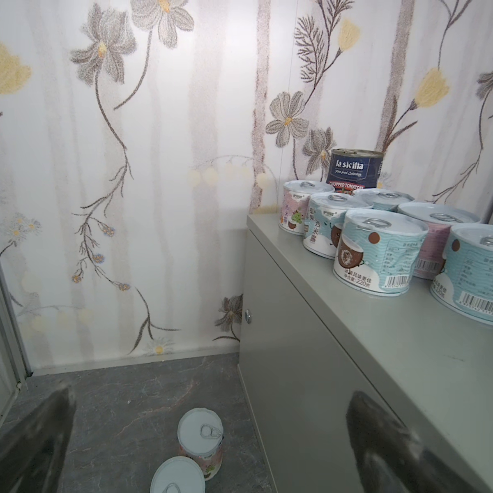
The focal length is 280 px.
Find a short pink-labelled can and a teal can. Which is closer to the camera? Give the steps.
Short pink-labelled can: at (201, 432), depth ~ 44.4 cm
Teal can: at (491, 255), depth ~ 22.6 cm
Depths: 22.6 < 44.4
Closer: teal can
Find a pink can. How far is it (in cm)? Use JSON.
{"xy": [439, 216], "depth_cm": 30.3}
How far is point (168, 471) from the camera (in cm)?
39.3
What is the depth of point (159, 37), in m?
0.476
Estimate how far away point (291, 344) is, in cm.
33.9
